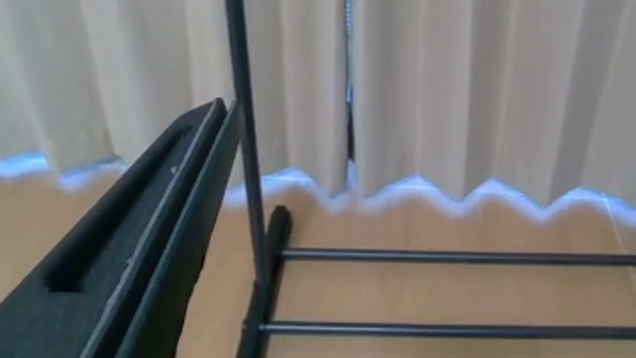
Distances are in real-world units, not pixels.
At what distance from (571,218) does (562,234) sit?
0.054m

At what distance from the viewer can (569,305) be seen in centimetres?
97.4

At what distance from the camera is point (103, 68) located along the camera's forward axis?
119.1 centimetres

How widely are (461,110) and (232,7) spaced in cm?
51.1

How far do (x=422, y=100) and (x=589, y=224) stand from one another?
430 mm

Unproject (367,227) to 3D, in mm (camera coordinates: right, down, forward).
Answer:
(103, 96, 1173)

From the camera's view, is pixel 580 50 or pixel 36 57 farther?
pixel 36 57

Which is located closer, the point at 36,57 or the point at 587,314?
the point at 587,314

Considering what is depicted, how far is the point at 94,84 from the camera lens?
1.232 meters

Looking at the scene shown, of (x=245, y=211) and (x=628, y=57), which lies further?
(x=245, y=211)

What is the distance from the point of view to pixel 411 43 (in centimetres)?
102.2

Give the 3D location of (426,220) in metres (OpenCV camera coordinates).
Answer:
(0.223, 0.084, 1.172)

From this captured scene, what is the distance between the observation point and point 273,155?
123.9 centimetres

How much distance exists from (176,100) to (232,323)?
46.1cm

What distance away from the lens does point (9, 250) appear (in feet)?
3.908

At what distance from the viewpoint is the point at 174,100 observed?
3.923 ft

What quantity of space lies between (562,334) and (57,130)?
3.486 ft

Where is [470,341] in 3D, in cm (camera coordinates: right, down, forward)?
(25.1, 26.5, 93.8)

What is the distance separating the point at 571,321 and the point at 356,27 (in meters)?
0.625

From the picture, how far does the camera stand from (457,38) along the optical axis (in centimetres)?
97.4

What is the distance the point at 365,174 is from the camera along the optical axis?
46.42 inches
